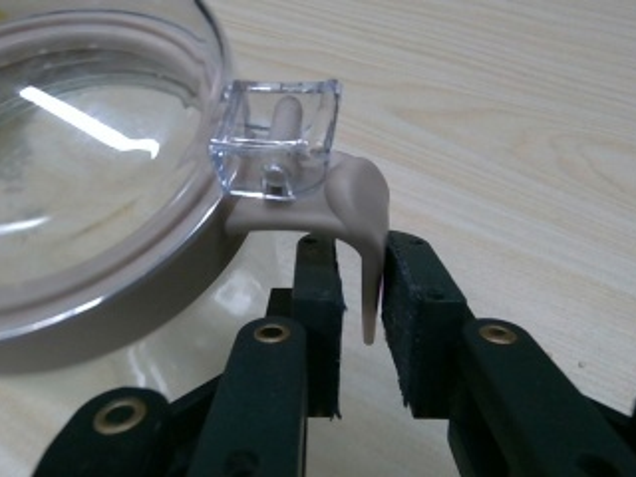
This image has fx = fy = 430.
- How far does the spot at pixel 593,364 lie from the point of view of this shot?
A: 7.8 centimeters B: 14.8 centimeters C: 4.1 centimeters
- B
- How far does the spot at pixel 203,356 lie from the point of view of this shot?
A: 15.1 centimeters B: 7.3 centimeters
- A
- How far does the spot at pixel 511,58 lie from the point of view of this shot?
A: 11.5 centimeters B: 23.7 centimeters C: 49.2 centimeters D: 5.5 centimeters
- B
